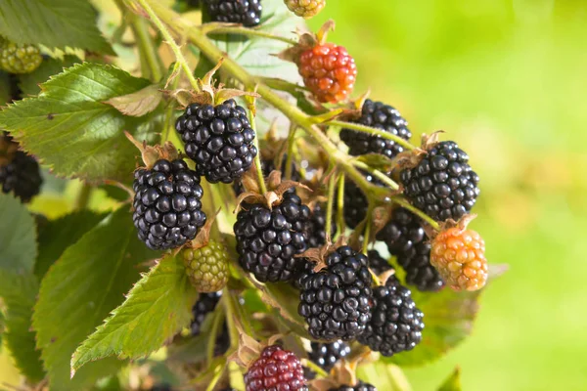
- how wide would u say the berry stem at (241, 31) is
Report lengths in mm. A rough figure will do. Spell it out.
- Two millimetres.
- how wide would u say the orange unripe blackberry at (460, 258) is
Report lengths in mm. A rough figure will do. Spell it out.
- Fifteen millimetres.
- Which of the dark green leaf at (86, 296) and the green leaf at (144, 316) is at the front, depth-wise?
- The green leaf.
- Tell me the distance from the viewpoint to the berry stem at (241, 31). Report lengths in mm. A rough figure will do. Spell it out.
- Two hundred seventy-three millimetres.
